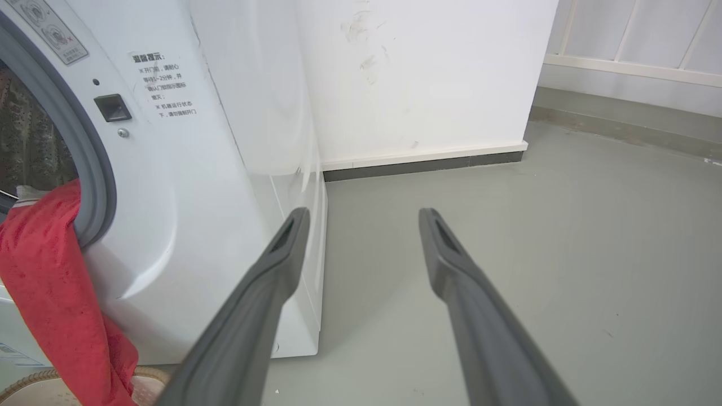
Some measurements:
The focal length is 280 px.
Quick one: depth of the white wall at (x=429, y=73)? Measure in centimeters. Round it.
Approx. 78 centimeters.
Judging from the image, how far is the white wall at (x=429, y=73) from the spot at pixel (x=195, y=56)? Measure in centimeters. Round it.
Approx. 70 centimeters.
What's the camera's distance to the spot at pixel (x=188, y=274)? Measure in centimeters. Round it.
Approx. 34 centimeters.
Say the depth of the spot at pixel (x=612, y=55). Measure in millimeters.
Approx. 1111 millimeters.
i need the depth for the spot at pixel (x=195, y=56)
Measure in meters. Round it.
Approx. 0.20 meters.
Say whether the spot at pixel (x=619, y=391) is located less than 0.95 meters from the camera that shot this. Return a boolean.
True
